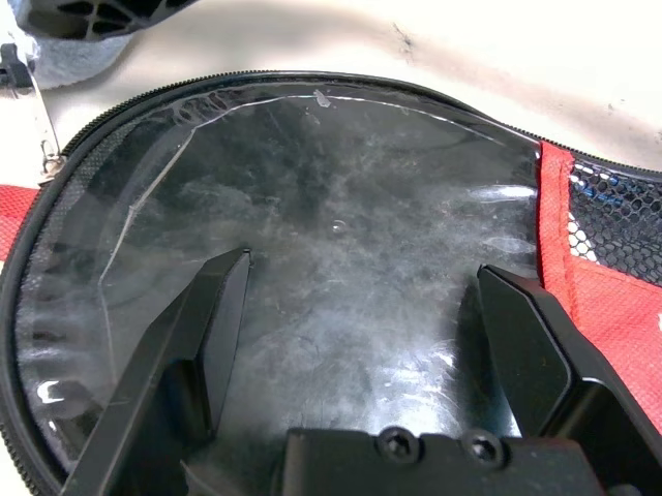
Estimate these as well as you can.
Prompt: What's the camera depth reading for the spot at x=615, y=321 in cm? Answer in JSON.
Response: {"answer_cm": 14.0}

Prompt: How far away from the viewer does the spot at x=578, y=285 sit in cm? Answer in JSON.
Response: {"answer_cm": 14.4}

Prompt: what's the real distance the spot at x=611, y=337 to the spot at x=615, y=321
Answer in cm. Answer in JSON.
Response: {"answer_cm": 0.6}

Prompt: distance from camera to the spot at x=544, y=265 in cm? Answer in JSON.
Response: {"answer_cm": 14.7}

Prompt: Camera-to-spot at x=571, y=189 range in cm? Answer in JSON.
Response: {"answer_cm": 16.2}

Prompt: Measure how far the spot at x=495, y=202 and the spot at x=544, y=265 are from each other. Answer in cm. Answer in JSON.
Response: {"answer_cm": 2.9}

